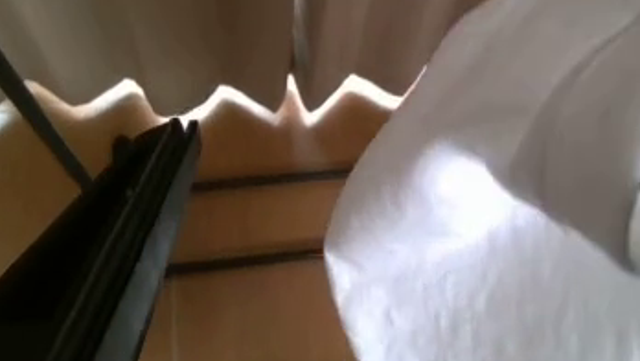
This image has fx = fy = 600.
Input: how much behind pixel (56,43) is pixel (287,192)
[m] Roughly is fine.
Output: Roughly 0.2 meters.
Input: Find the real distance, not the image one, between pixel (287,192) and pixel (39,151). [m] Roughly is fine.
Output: Roughly 0.5 meters.
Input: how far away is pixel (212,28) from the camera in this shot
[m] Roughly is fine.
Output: Roughly 1.1 meters.
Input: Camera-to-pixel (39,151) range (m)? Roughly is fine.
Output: Roughly 1.3 meters.
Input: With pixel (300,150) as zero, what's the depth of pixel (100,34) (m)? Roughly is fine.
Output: Roughly -0.2 meters.
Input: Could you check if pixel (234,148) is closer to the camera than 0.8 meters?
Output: Nope.
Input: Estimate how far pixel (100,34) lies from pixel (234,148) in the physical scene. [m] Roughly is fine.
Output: Roughly 0.4 meters.
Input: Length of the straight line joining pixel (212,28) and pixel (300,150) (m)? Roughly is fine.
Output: Roughly 0.3 meters.
